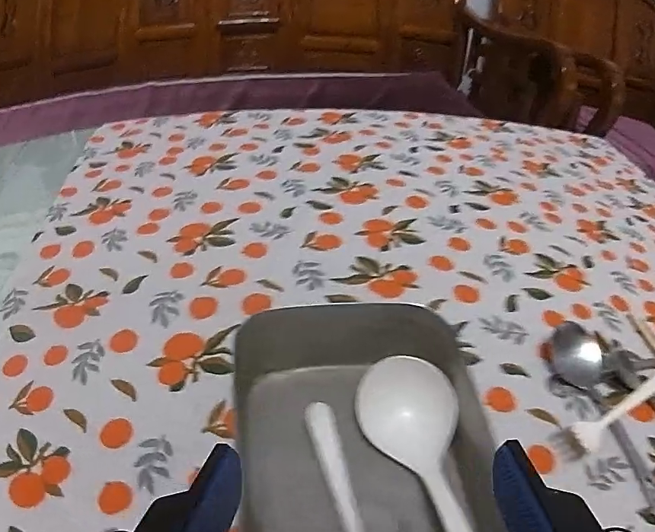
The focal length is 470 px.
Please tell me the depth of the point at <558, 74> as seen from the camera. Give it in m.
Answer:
I'd say 0.746 m.
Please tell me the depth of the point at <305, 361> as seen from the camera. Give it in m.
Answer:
I'd say 0.285 m.
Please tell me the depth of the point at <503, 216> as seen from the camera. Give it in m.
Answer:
I'd say 0.463 m.
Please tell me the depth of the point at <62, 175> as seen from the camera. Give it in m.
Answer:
I'd say 0.492 m.
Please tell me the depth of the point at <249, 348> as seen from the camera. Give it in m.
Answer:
I'd say 0.257 m.
